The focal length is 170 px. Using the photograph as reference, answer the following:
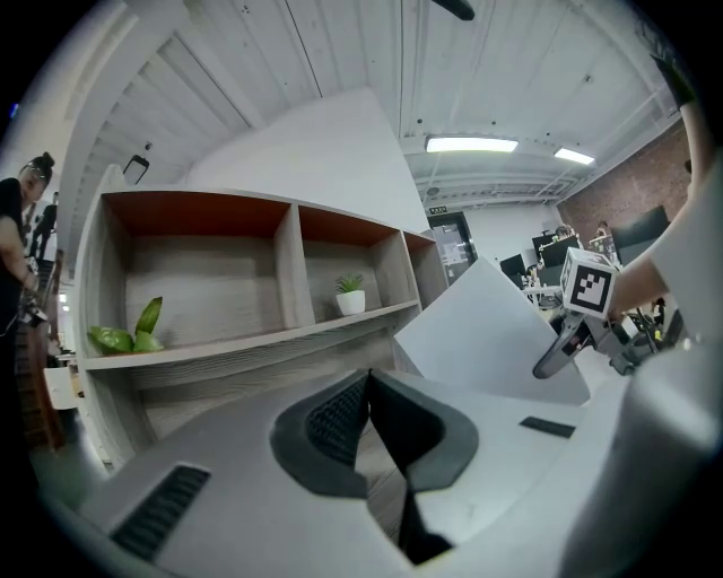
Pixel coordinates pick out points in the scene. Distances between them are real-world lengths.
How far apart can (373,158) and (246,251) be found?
896 mm

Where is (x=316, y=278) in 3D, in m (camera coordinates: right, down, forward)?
(-0.119, -0.023, 0.412)

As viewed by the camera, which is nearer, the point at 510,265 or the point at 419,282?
the point at 419,282

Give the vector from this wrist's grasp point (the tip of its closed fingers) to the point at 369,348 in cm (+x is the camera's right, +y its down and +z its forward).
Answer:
(0.6, 11.9, 35.7)

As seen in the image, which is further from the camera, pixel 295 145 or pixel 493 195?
pixel 493 195

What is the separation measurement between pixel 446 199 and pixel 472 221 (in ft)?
2.629

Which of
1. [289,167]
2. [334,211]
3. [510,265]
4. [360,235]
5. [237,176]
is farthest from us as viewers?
[510,265]

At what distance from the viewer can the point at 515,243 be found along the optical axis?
3.065 meters

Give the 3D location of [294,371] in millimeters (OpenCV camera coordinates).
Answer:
(-147, 176, 319)

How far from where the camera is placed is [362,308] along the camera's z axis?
14.43 inches

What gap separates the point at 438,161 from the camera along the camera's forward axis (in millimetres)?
1907

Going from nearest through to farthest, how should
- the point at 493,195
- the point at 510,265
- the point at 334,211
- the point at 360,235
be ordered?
the point at 334,211
the point at 360,235
the point at 510,265
the point at 493,195

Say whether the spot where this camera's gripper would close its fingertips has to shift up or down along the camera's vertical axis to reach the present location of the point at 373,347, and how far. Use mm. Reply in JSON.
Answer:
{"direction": "down", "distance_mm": 119}

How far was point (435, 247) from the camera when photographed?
0.643 metres

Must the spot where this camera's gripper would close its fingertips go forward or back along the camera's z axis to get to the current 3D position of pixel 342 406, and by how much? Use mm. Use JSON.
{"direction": "back", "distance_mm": 32}

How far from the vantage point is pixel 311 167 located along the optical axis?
0.871 m

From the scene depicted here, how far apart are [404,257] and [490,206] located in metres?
4.332

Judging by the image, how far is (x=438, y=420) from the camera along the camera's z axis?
52mm

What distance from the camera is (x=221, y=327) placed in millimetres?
254

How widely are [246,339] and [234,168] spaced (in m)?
0.986

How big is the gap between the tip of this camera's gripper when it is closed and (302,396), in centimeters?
5.5

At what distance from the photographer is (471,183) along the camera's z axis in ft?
7.783

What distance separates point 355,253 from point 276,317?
0.963ft

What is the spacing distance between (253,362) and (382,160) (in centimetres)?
106.9

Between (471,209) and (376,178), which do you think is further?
(471,209)

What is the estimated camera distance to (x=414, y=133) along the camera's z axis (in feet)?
5.118

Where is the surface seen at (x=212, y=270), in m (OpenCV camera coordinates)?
(-0.289, -0.033, 0.261)
